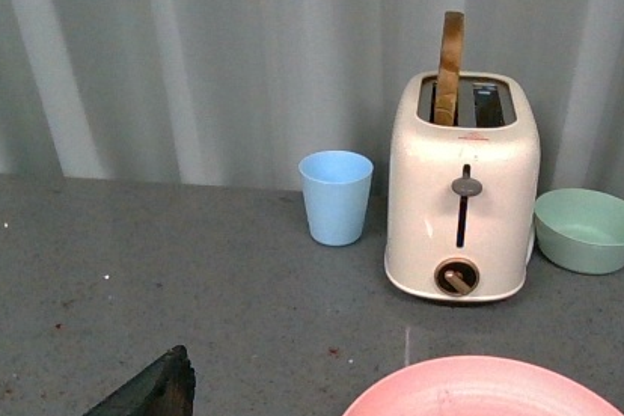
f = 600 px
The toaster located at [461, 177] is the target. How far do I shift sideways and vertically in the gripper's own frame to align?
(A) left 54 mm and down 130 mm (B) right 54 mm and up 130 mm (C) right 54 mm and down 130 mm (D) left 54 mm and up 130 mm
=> (C)
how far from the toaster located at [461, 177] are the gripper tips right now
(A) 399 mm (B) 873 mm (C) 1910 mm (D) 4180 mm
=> (A)
